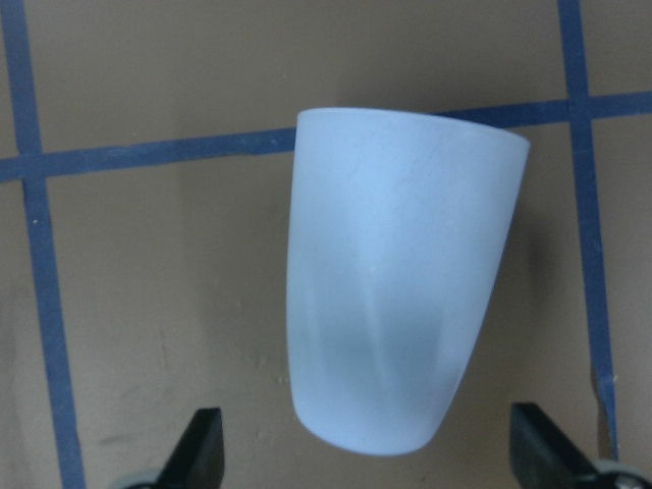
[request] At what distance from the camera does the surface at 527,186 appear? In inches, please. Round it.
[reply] 8 in.
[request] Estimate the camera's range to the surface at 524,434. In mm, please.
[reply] 135 mm.
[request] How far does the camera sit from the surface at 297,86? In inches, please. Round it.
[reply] 8 in.
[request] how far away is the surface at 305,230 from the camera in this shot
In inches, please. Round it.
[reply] 7 in.
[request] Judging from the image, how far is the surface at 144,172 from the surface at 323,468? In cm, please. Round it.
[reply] 15 cm.
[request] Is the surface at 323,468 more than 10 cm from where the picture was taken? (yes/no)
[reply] Yes.
